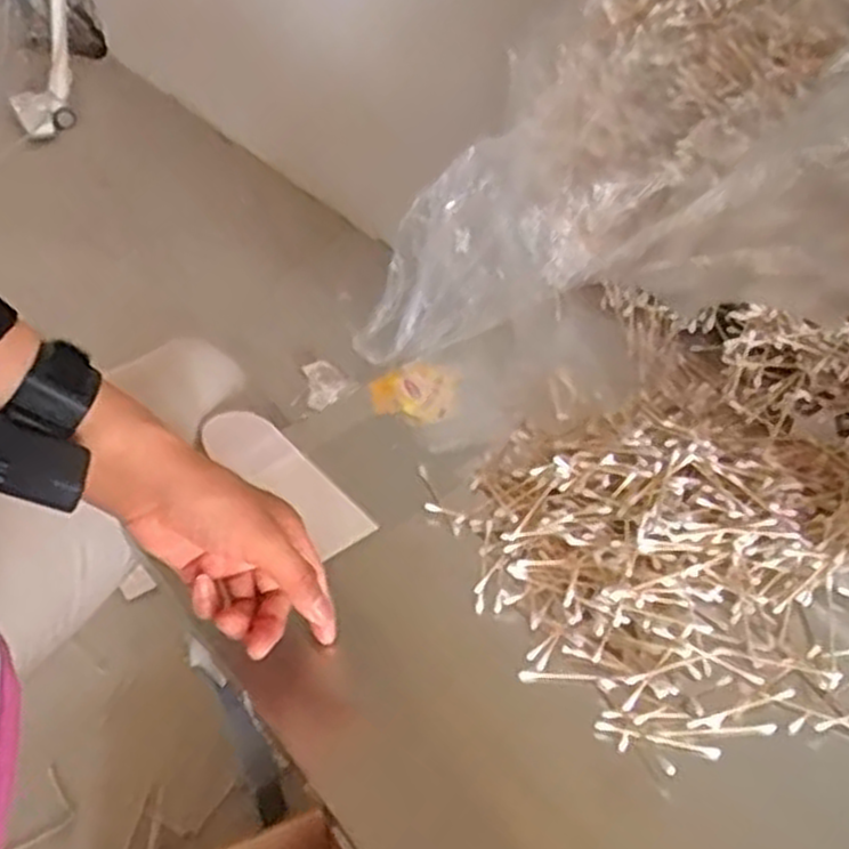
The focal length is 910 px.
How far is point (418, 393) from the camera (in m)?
0.769
